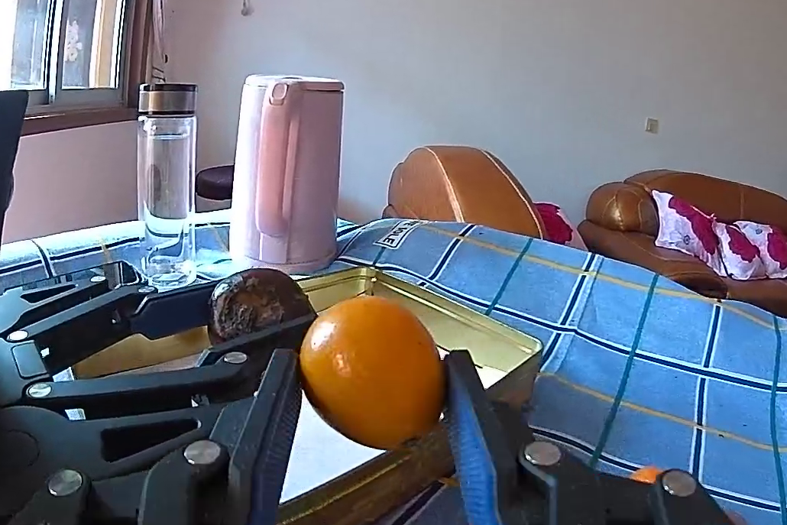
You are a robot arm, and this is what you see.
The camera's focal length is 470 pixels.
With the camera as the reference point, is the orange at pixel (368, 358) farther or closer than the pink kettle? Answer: Closer.
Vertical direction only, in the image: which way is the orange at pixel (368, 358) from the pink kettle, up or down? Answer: Down.
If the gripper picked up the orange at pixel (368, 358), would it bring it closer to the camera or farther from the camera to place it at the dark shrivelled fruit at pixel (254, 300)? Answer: Farther.
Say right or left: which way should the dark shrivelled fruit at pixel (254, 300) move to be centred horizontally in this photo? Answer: Right.
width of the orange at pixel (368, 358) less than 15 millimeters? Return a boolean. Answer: False
